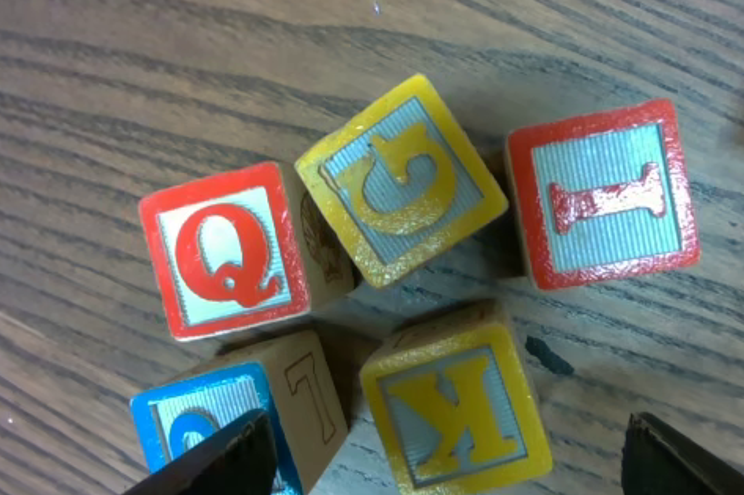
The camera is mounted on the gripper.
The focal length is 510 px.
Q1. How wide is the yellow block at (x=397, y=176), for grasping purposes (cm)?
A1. roughly 2.9 cm

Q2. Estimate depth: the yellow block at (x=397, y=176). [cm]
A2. roughly 9.1 cm

